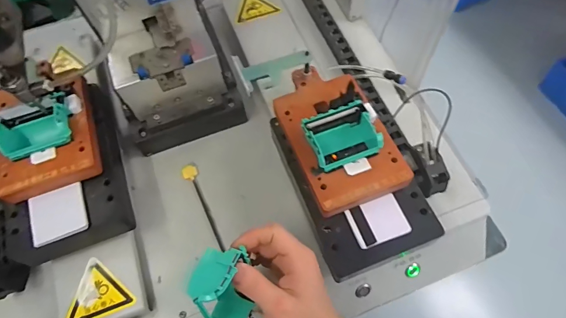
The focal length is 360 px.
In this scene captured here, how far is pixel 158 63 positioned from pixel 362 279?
35.5 centimetres

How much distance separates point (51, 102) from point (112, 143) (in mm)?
74

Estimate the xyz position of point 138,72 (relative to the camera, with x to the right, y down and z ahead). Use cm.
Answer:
(-16.2, -9.7, 41.2)

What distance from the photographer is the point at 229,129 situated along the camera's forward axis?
50.1cm

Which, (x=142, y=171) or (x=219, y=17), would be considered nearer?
(x=142, y=171)

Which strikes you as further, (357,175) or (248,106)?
(248,106)

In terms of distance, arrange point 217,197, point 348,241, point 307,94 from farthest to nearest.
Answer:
point 217,197 → point 307,94 → point 348,241

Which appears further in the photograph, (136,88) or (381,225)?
(136,88)

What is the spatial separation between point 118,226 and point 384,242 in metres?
0.29

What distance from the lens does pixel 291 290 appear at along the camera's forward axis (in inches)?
12.36

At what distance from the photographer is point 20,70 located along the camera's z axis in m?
0.37

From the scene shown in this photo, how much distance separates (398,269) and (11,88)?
467 millimetres

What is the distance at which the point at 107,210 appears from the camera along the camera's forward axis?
38.7 cm

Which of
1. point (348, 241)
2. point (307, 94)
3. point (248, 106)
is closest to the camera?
point (348, 241)

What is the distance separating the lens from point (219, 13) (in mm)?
609

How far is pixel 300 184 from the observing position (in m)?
0.38

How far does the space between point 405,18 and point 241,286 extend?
1.782ft

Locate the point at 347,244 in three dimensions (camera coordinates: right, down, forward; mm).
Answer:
(65, 85, 349)

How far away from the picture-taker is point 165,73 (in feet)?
1.38

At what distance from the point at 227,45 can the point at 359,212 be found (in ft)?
1.20

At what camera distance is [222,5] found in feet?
1.98

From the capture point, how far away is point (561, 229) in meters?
1.76

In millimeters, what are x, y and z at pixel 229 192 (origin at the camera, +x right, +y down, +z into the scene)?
(-70, 44, 463)
